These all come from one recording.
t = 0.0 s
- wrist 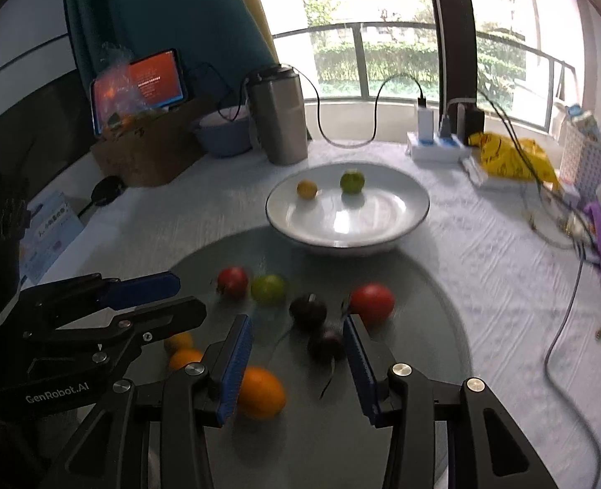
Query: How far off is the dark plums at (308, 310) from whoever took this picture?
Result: The camera's distance to the dark plums at (308, 310) comes out to 180 millimetres.
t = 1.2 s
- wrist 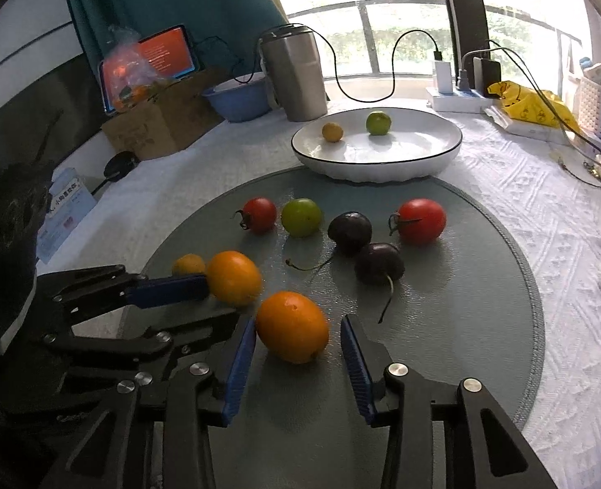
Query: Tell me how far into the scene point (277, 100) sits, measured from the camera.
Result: The estimated depth of point (277, 100) from the camera is 418 millimetres.
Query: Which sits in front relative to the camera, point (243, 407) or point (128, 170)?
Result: Looking at point (243, 407) and point (128, 170), the camera sits closer to point (243, 407).
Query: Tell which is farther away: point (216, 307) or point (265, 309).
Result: Ranking point (216, 307) and point (265, 309) by depth, the farther comes out as point (216, 307).
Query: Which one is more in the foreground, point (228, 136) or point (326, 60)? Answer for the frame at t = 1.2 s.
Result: Between point (228, 136) and point (326, 60), the one closer to the camera is point (228, 136).
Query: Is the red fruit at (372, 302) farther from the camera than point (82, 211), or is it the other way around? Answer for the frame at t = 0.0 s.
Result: Looking at the red fruit at (372, 302) and point (82, 211), the one further back is point (82, 211).
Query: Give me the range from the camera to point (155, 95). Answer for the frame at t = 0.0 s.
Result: The depth of point (155, 95) is 458 millimetres.
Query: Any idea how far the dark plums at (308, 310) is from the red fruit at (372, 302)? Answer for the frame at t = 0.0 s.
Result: The distance from the dark plums at (308, 310) to the red fruit at (372, 302) is 46 millimetres.
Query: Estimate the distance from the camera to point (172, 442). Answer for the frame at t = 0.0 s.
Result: The range from the camera to point (172, 442) is 43 millimetres.
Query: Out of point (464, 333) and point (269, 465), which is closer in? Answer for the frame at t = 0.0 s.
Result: Between point (269, 465) and point (464, 333), the nearer to the camera turns out to be point (269, 465).
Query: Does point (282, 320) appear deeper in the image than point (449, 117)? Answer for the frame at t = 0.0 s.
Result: no
